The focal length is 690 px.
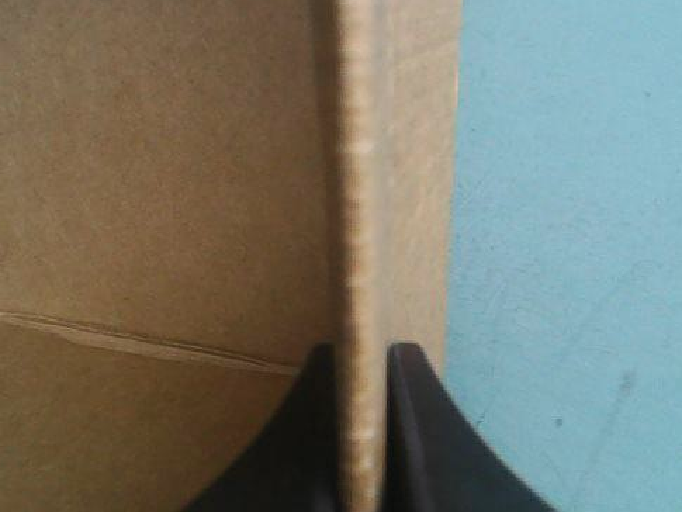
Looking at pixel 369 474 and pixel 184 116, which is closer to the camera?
pixel 369 474

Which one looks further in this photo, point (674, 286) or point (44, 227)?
point (674, 286)

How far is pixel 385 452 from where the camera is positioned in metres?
0.100

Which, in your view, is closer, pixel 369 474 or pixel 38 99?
pixel 369 474

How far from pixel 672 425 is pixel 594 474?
0.044 m

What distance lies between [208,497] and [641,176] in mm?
327

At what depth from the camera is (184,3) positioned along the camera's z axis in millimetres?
162

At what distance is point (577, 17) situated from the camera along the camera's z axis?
36.2 centimetres

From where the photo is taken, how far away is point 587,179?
0.349 m

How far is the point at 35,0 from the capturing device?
0.168 meters

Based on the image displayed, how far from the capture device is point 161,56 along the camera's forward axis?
16.7 centimetres

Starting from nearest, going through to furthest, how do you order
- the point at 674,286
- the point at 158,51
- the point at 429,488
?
the point at 429,488, the point at 158,51, the point at 674,286

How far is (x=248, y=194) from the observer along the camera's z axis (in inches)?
6.85

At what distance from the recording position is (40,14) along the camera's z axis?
6.64 inches

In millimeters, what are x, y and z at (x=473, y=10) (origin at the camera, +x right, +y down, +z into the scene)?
(71, -131, 363)

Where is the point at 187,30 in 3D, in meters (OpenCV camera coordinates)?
(-0.036, -0.054, 0.164)

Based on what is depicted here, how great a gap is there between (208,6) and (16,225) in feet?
0.258

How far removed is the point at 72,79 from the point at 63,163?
0.85 inches

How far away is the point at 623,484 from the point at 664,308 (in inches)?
3.34

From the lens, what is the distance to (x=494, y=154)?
35.2cm

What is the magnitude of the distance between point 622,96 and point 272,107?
0.834 ft

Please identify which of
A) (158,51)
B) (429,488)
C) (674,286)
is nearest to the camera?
(429,488)

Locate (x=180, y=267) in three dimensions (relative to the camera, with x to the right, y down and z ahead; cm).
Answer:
(-4.2, 0.3, 18.3)
